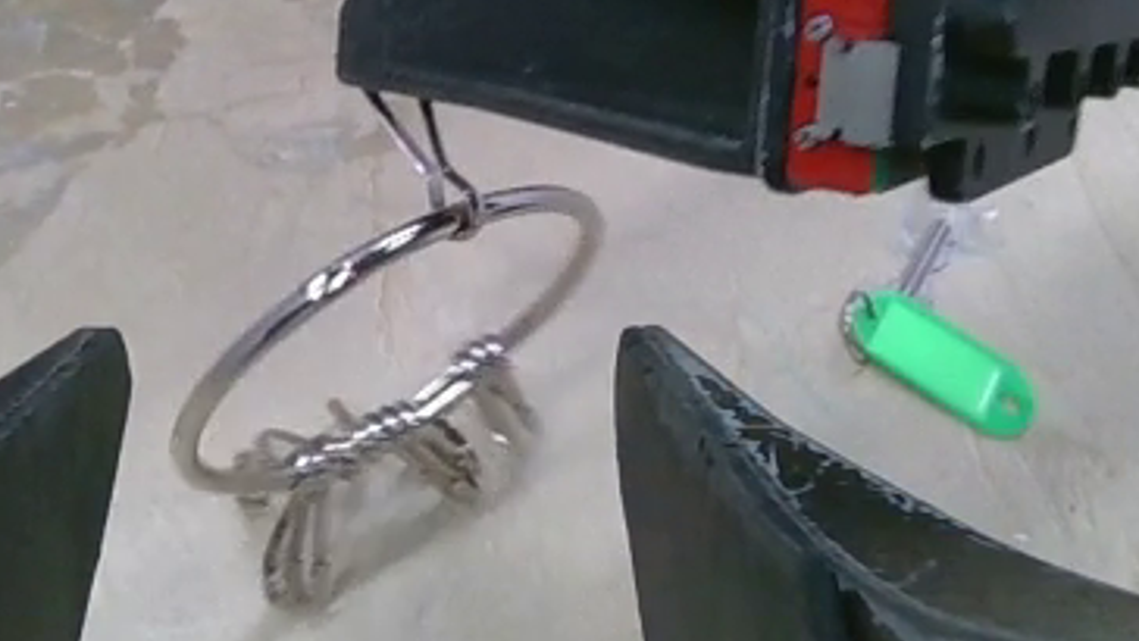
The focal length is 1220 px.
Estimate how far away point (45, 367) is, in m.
0.126
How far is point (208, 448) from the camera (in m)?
0.270
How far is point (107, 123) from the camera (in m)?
0.323
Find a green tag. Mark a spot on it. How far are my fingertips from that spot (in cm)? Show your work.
Where the fingertips would meet: pixel (367, 356), depth ≈ 14.8 cm
Green tag: pixel (902, 336), depth ≈ 30.3 cm
Forward = object depth - fingertip depth = 30.3 - 14.8 = 15.5 cm
Right of the fingertips ≈ 12.5 cm
Down from the fingertips ≈ 2.1 cm
Distance = sqrt(forward^2 + right^2 + down^2) = sqrt(15.5^2 + 12.5^2 + 2.1^2) = 20.0 cm
